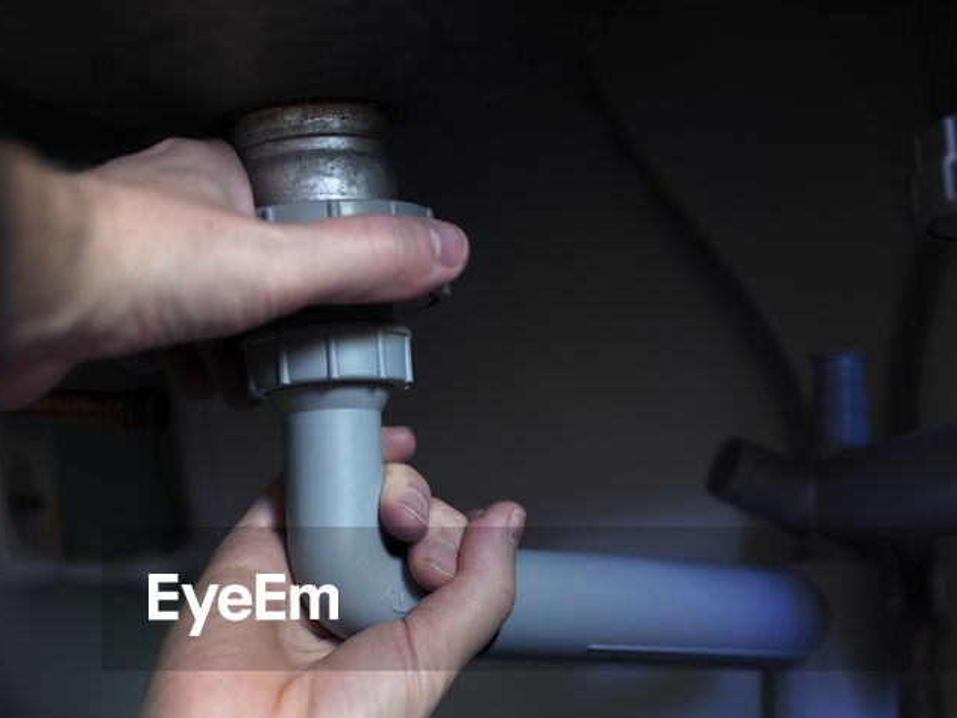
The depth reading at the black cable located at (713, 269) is 93 centimetres.
